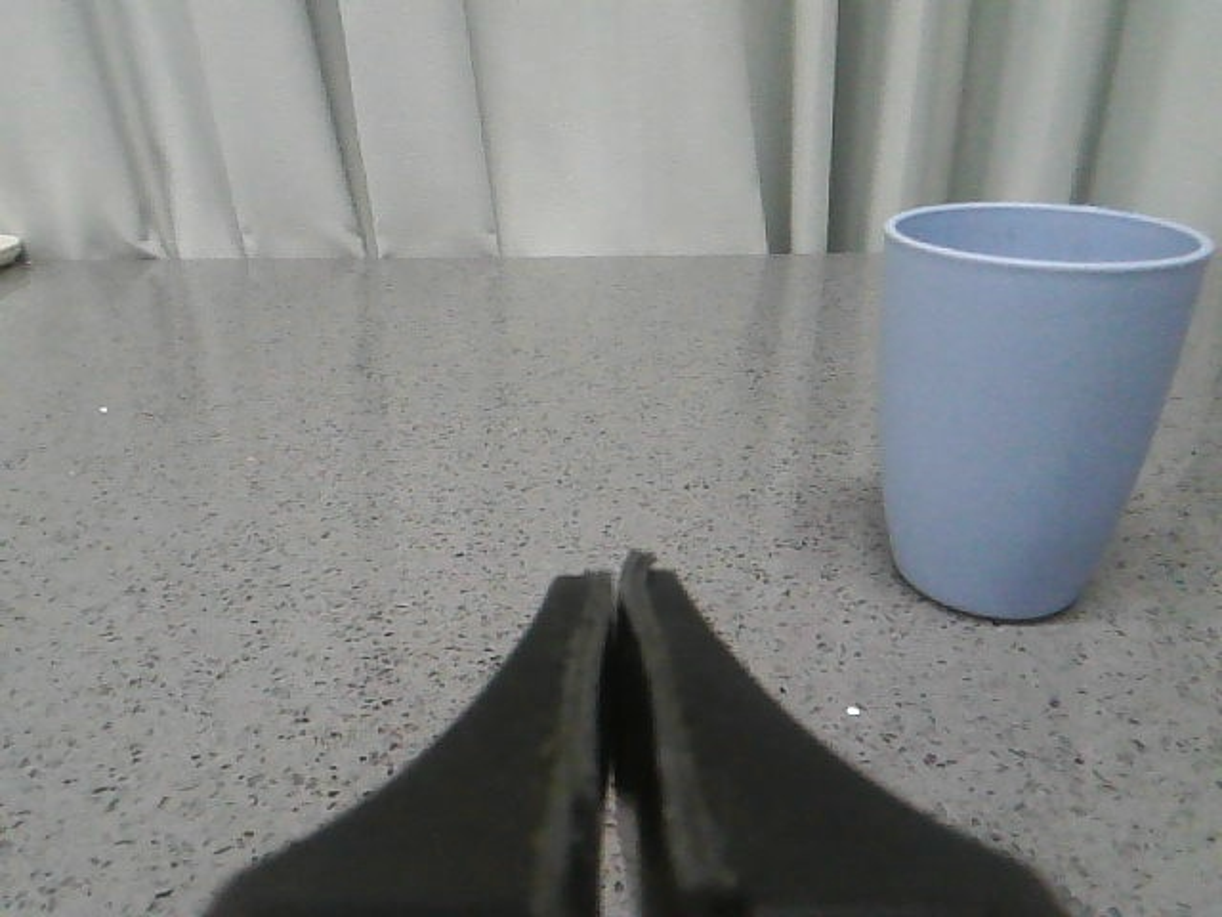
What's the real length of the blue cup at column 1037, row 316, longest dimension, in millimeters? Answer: approx. 120 mm
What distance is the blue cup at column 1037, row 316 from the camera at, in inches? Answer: approx. 8.5 in
